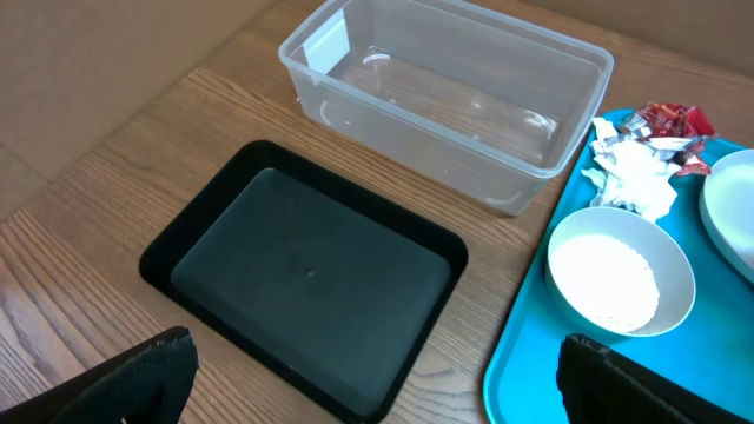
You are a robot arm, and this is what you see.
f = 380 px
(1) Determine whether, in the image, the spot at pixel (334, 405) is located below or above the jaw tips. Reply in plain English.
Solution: In the image, the spot at pixel (334, 405) is below the jaw tips.
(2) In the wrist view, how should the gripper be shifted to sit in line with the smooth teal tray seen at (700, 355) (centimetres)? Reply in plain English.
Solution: The horizontal and vertical correction to target the smooth teal tray seen at (700, 355) is 28.6 cm right and 18.9 cm down.
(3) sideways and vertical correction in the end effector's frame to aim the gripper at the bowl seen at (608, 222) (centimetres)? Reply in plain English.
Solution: The in-plane displacement from the gripper axis to the bowl seen at (608, 222) amounts to 22.4 cm right and 9.9 cm down.
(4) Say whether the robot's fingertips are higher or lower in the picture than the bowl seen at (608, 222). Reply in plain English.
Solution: In the picture, the robot's fingertips appear lower than the bowl seen at (608, 222).
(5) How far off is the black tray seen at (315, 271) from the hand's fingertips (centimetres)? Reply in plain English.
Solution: Measured at the fingertips, my distance to the black tray seen at (315, 271) is 30.3 cm.
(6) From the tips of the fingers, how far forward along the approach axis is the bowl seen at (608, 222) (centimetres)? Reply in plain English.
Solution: The axial distance from the jaws to the bowl seen at (608, 222) is 25.9 cm.
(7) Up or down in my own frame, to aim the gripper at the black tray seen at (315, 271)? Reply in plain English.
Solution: In the gripper's frame, pointing straight at the black tray seen at (315, 271) requires the gripper to move down.
